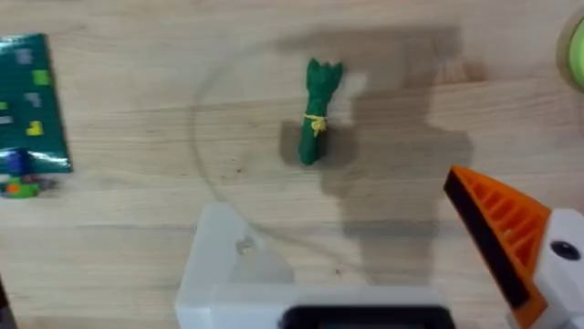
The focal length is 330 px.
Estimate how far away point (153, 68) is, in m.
0.362
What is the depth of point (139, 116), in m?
0.376
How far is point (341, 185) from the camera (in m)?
0.355
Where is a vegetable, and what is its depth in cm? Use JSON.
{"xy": [318, 111], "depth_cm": 32.2}
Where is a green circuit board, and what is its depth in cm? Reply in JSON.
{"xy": [36, 104], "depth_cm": 39.2}
